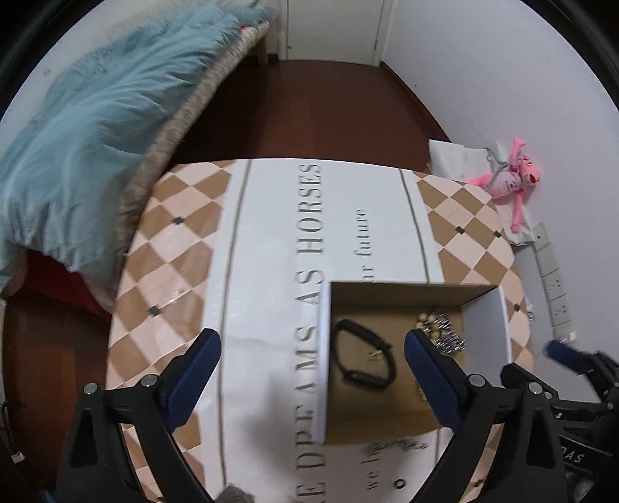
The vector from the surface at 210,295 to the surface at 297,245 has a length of 110 millimeters.
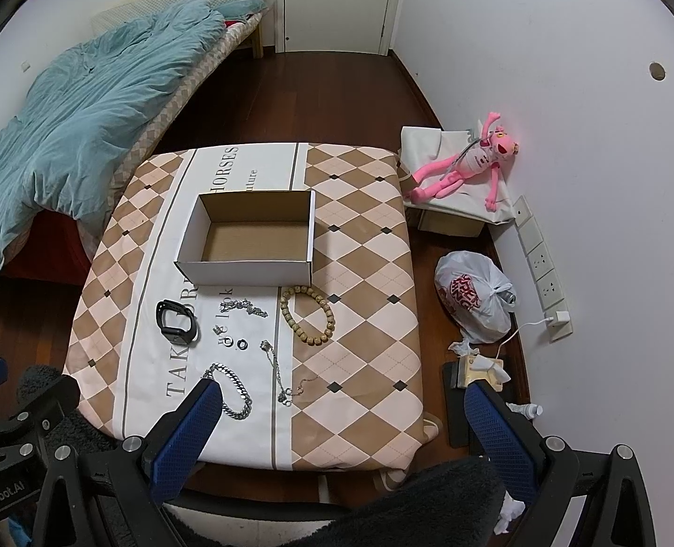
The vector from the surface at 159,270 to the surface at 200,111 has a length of 1467 millimeters.
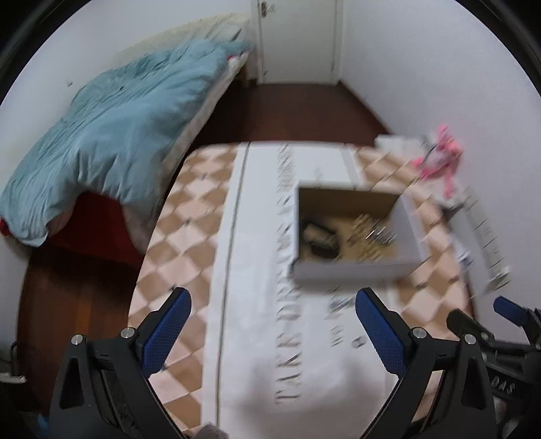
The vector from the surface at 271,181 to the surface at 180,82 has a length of 550 millimeters.
